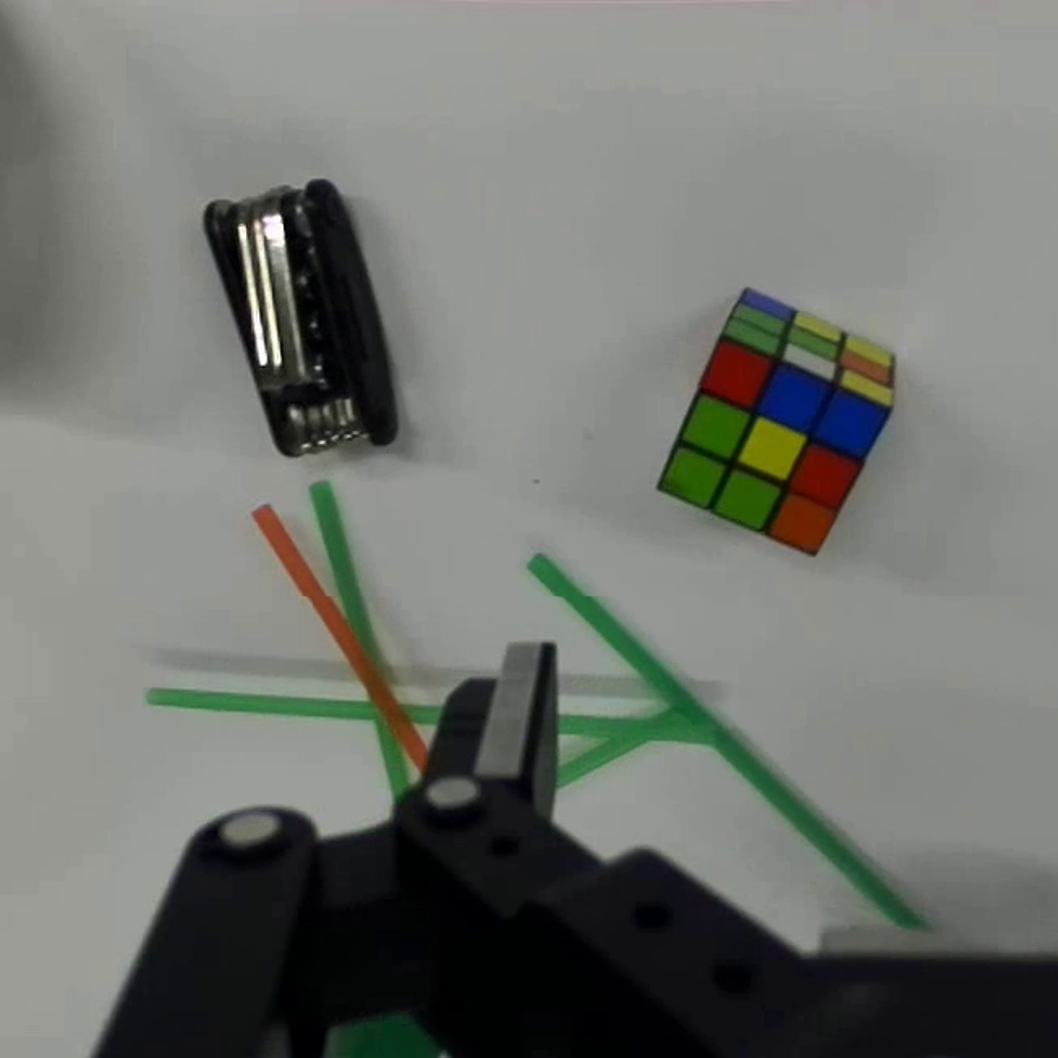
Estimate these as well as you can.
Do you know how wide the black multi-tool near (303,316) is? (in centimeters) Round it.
about 5 centimeters
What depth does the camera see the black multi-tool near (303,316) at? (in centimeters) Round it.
about 37 centimeters
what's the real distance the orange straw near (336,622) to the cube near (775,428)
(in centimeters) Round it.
about 20 centimeters
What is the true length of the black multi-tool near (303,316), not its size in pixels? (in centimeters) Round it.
about 9 centimeters
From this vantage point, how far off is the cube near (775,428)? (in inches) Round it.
about 13 inches
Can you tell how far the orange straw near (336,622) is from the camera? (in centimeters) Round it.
about 44 centimeters
